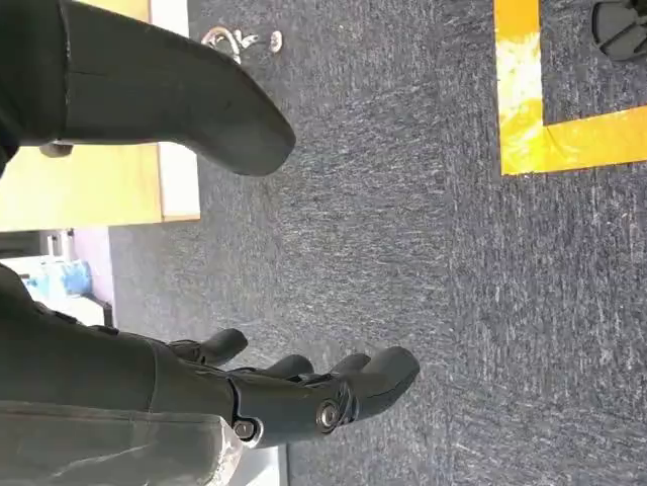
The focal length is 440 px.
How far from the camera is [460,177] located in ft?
2.203

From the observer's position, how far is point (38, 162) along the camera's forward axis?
1.145 metres

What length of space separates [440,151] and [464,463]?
0.485 metres

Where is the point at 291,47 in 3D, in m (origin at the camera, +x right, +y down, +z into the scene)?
(-0.071, -0.429, 0.955)

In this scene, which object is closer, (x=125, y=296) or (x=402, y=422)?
(x=402, y=422)

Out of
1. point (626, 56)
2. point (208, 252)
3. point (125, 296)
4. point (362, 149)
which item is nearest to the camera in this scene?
point (626, 56)

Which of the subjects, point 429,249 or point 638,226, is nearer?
point 638,226

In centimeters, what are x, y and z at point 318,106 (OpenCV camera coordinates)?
(-1.1, -28.0, 90.3)

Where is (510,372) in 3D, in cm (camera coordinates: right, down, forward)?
(26.1, 18.1, 63.1)

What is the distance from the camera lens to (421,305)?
2.432 ft

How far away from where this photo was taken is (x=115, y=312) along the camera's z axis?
217.1 cm

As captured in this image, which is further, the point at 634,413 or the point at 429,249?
the point at 429,249

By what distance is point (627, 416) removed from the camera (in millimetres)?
527

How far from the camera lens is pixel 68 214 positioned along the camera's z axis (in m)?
1.203

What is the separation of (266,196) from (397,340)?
492 millimetres

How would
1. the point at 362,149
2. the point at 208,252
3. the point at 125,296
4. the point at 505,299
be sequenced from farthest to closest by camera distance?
the point at 125,296 → the point at 208,252 → the point at 362,149 → the point at 505,299

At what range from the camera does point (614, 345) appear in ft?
1.751

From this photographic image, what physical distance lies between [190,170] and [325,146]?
0.646m

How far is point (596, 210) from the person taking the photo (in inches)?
21.21

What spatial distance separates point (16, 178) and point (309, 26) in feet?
2.877

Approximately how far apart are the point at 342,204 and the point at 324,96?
0.731ft

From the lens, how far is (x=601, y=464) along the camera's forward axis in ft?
1.803

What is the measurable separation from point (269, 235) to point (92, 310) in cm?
208.8
